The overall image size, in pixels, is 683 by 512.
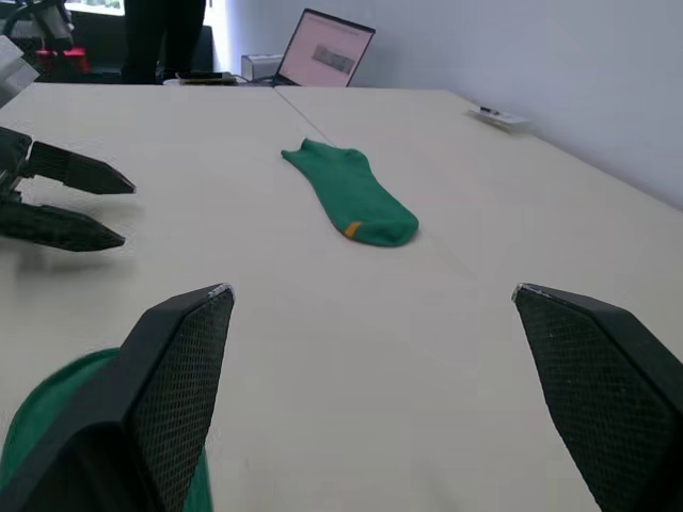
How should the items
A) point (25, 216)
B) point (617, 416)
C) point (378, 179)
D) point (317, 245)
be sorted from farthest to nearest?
point (378, 179) → point (317, 245) → point (25, 216) → point (617, 416)

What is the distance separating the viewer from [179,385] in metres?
0.070

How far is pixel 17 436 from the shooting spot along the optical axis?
0.188 meters

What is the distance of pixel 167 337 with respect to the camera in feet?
0.223

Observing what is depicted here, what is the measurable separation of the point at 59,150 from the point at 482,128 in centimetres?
67.3

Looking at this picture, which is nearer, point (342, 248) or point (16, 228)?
point (16, 228)

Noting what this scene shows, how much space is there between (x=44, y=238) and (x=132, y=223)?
86 millimetres

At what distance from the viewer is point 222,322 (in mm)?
96

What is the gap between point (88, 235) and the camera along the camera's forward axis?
28.2cm

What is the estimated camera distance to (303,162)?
513 millimetres

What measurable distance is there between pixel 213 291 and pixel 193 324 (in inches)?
0.61

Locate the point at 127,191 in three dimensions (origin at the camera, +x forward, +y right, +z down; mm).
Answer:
(356, -183, -53)

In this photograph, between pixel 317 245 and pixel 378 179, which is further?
pixel 378 179

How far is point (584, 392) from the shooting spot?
75 millimetres

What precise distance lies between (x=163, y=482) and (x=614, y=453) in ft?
0.234

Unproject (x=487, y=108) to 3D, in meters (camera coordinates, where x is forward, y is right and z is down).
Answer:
(0.817, 0.284, -0.284)

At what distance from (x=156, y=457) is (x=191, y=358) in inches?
0.70

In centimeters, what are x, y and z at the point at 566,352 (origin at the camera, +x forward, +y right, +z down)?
(8.1, 4.4, 1.9)

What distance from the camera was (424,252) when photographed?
15.61 inches

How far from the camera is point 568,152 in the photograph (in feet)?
2.557

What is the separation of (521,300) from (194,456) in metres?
0.079

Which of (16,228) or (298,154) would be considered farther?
(298,154)

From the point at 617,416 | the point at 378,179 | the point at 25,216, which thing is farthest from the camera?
the point at 378,179
